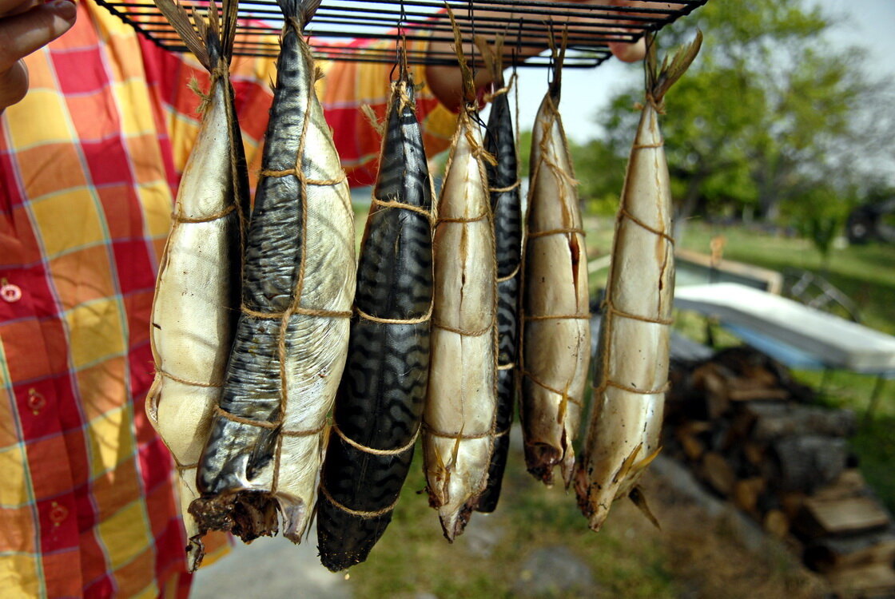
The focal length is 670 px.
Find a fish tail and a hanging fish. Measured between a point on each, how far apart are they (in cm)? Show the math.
Fish tail: pixel (668, 67), depth: about 39.6 cm
Hanging fish: pixel (462, 327), depth: about 38.0 cm
Gap across the image: about 19.6 cm
Depth gap = 39.6 - 38.0 = 1.6 cm
Straight-line distance = sqrt(gap across the image^2 + depth gap^2) = sqrt(19.6^2 + 1.6^2) = 19.7 cm
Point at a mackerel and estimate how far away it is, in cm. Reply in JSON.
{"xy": [381, 350], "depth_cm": 35.9}
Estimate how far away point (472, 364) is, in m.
0.384
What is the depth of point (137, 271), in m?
0.504
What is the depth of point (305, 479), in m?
0.343
